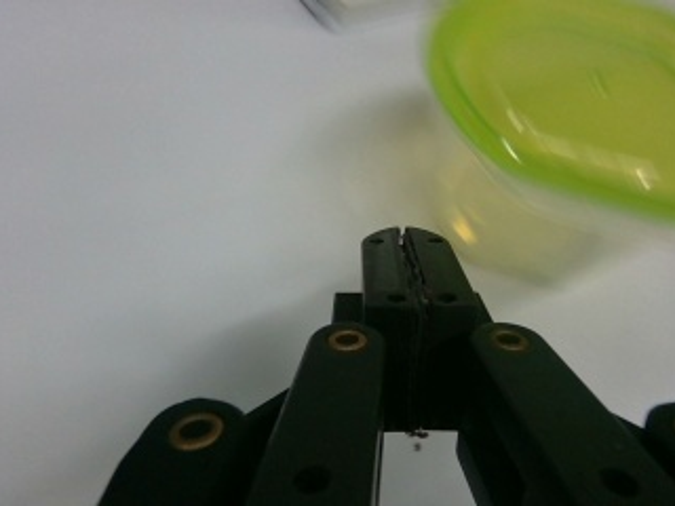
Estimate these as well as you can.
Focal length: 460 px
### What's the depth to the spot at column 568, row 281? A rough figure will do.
163 mm

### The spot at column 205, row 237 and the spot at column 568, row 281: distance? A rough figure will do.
131 mm

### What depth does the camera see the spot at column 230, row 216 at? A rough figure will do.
167 mm

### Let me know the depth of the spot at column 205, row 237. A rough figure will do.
162 mm

